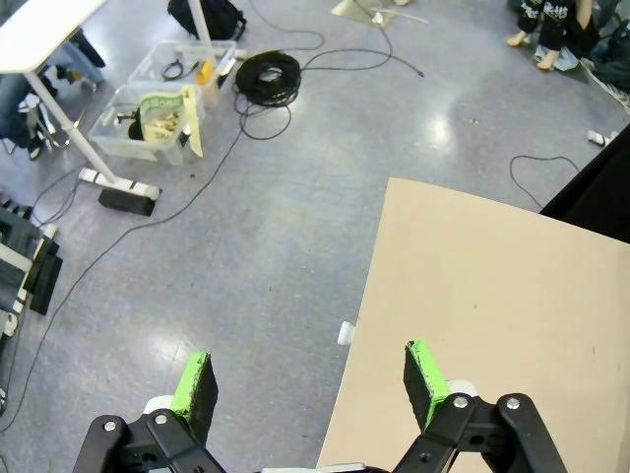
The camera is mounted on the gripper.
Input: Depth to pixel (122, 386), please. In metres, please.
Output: Maybe 1.306 m.
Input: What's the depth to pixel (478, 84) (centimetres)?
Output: 182.6 cm.
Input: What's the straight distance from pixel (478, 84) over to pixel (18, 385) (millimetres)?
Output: Estimated: 3086 mm.
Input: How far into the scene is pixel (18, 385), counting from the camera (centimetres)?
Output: Roughly 130.5 cm from the viewpoint.
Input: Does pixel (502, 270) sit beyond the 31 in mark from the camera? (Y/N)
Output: N
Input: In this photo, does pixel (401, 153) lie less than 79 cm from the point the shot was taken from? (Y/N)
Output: N
